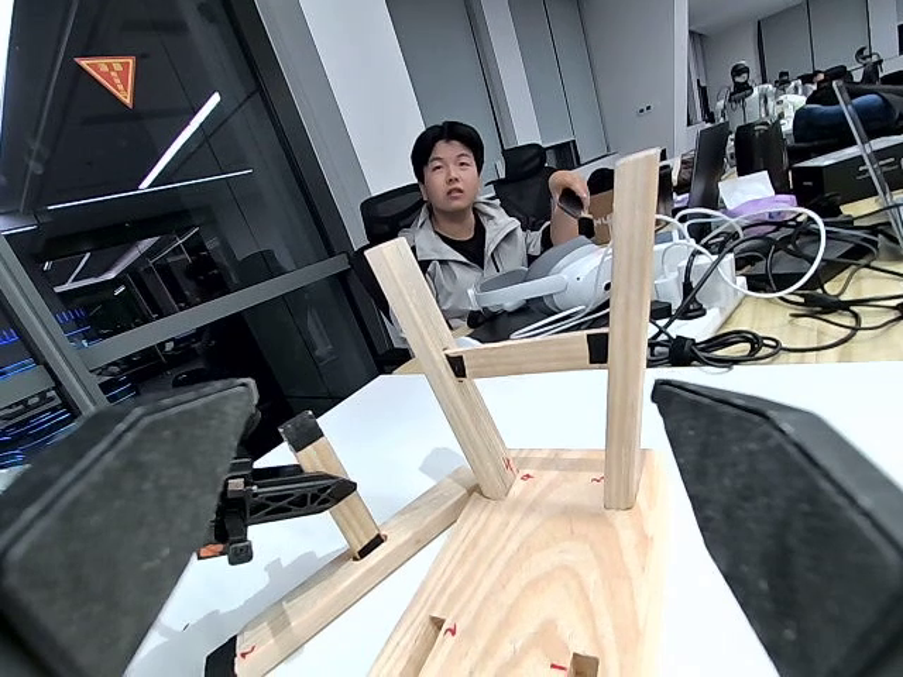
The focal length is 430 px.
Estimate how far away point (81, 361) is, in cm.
126.3
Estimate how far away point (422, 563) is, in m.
0.333
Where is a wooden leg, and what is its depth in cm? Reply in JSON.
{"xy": [638, 169], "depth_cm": 22.0}
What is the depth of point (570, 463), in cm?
34.8
